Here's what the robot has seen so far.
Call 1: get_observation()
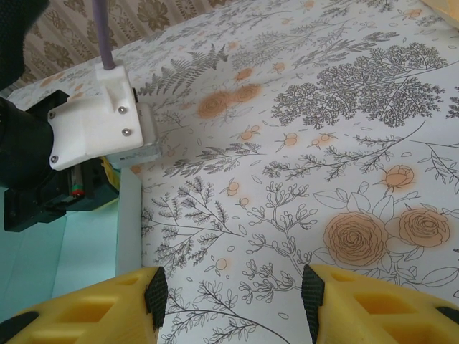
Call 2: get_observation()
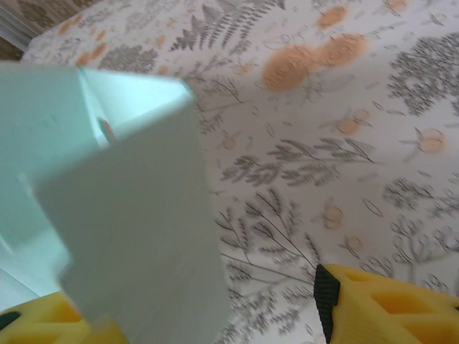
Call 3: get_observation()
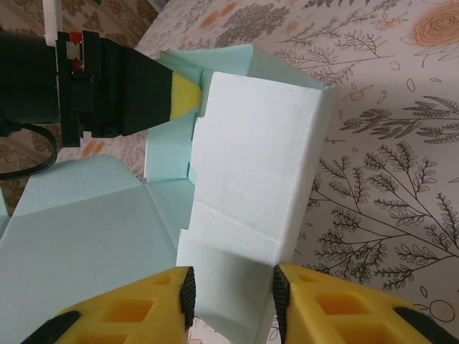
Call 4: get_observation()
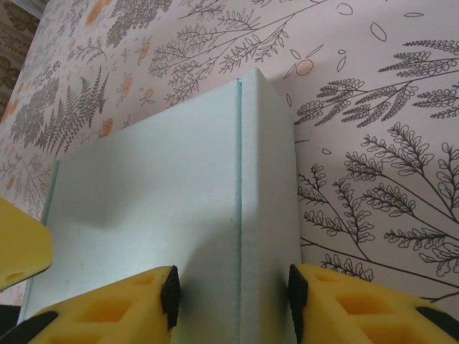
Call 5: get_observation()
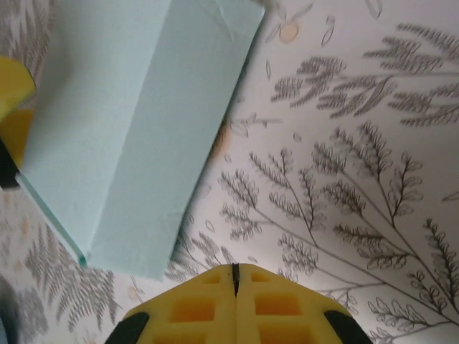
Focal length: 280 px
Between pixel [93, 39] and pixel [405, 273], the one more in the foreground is pixel [405, 273].
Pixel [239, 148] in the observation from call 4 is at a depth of 0.099 meters.
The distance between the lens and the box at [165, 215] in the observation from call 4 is 0.110 meters.
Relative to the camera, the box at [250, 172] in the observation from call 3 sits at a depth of 0.093 meters.
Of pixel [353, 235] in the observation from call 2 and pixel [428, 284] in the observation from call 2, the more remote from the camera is pixel [353, 235] in the observation from call 2.
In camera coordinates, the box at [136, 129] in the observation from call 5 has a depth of 0.124 meters.
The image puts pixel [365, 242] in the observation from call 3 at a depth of 0.157 meters.
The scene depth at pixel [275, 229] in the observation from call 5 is 0.127 meters.
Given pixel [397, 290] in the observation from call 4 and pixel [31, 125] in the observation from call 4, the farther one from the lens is pixel [31, 125] in the observation from call 4.
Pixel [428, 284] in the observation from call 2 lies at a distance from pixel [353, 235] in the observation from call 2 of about 0.040 meters.
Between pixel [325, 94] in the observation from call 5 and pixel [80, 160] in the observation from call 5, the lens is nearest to pixel [325, 94] in the observation from call 5.
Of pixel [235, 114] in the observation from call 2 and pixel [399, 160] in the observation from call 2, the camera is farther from pixel [235, 114] in the observation from call 2.
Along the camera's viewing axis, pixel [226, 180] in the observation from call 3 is 0.099 meters out.
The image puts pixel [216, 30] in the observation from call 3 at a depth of 0.432 meters.
